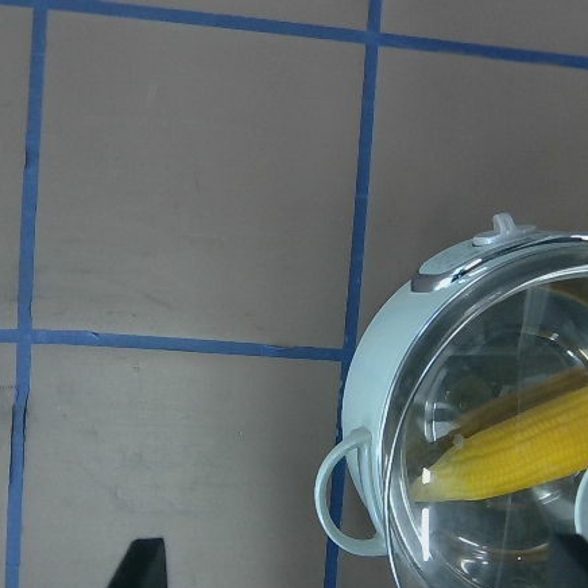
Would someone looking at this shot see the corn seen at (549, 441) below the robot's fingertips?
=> no
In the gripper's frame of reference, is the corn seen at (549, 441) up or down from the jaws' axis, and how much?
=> down: 0.041 meters
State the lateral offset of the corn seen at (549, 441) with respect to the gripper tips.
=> right: 0.144 meters
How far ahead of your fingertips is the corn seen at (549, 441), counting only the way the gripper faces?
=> 0.233 meters
